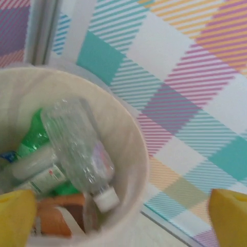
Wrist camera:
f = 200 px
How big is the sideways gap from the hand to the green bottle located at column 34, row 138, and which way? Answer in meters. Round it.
Left: 0.14 m

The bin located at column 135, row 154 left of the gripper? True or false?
False

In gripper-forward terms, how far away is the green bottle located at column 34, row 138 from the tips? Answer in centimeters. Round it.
About 23 cm

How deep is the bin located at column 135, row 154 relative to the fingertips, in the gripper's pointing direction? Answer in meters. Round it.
About 0.20 m

